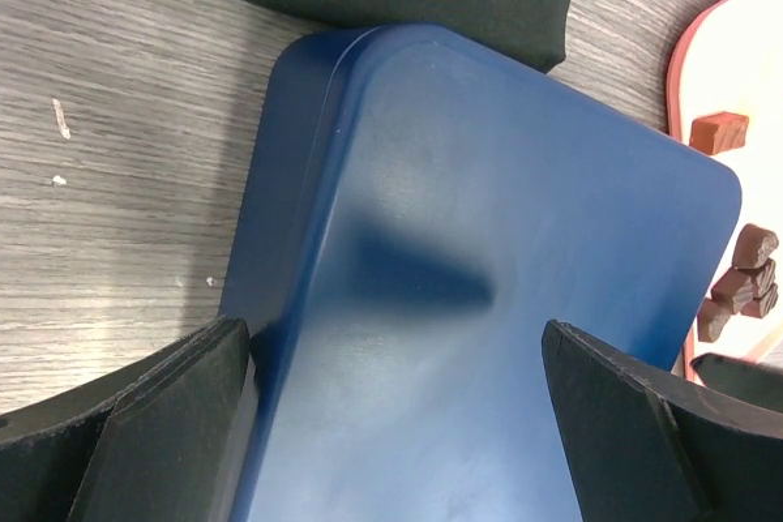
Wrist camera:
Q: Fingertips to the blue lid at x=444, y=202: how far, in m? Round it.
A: Roughly 0.04 m.
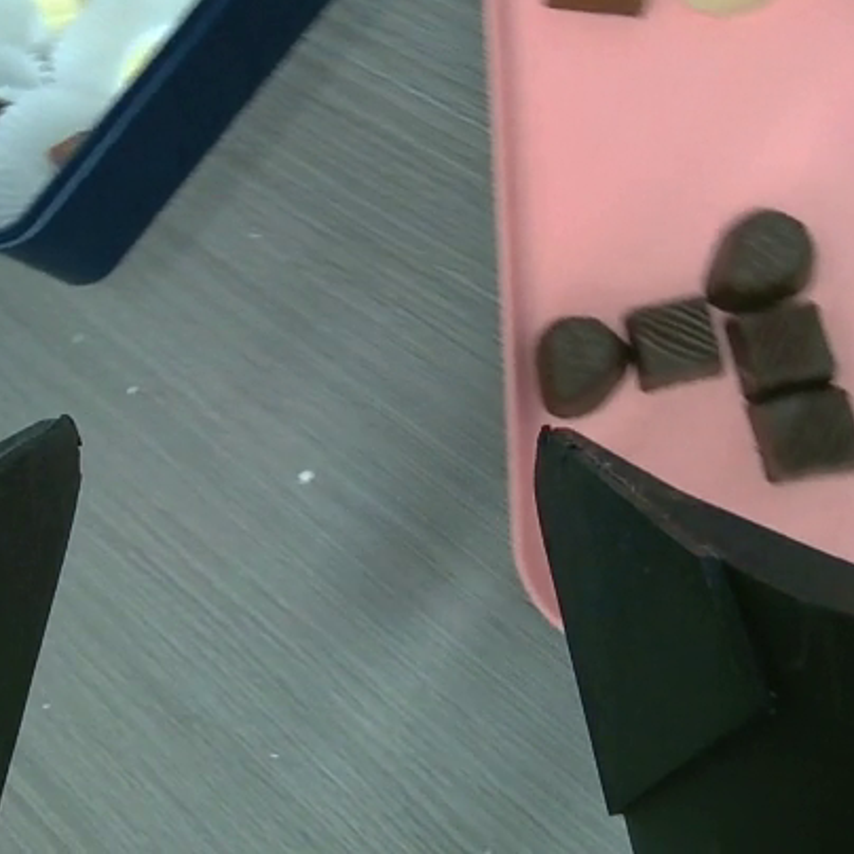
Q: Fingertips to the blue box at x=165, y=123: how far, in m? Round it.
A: Roughly 0.19 m.
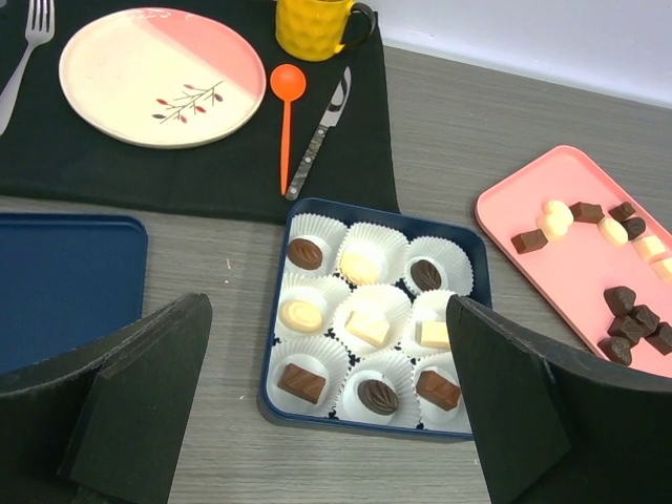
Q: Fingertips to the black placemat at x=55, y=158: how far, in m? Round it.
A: Roughly 0.36 m.
